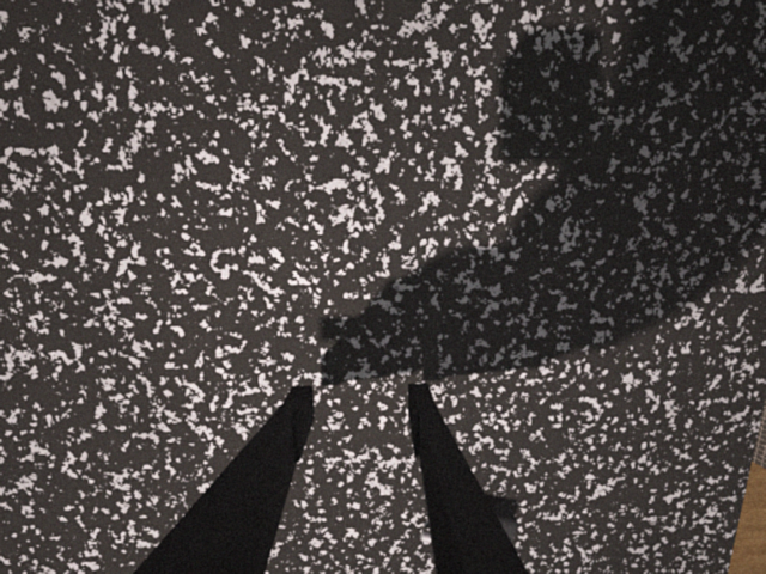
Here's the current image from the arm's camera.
From the hand's current position, the spot at pixel 20,379 is to the left.
The gap between the jaw tips and the spot at pixel 44,89 is about 19.6 centimeters.
Relative to the gripper, the spot at pixel 132,270 is on the left.
On the wrist cam picture, the spot at pixel 20,379 is away from where the fingers aim, vertically, by 0.2 centimeters up.
Along the gripper's pointing direction, the spot at pixel 132,270 lies ahead of the fingertips by 2.2 centimeters.
